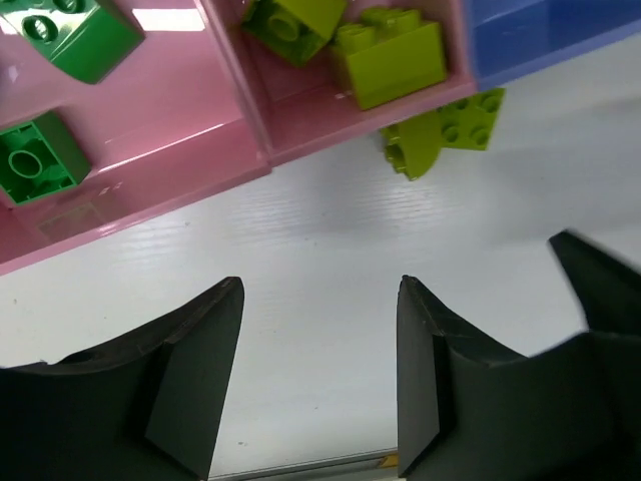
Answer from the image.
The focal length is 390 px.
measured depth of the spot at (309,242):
24 cm
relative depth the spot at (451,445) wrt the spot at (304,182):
-15 cm
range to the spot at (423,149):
19 cm
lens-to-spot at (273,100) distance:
19 cm
